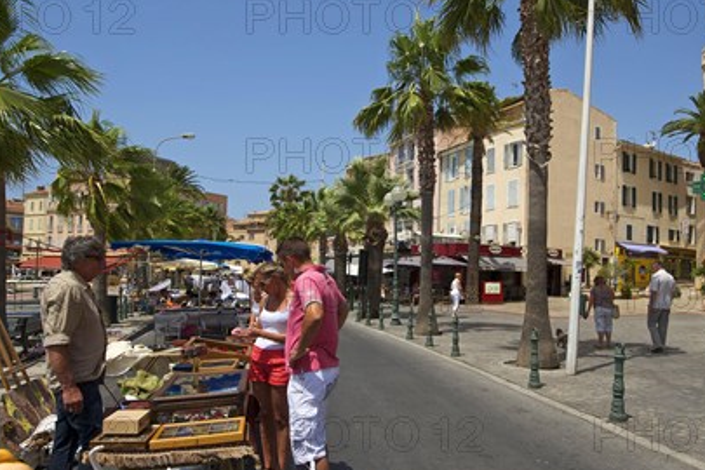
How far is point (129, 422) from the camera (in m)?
4.46
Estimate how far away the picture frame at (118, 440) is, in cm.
442.6
